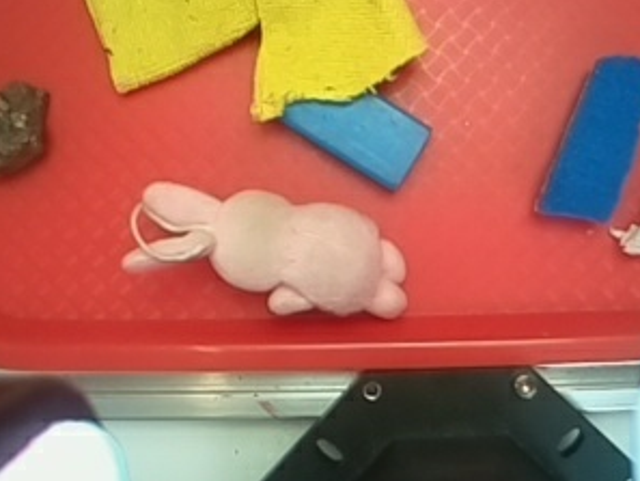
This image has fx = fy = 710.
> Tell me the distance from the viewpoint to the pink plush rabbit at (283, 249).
Maybe 9.9 inches.
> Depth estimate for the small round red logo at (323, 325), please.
There isn't a small round red logo in this view.
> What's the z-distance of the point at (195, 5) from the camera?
The depth is 10.6 inches.
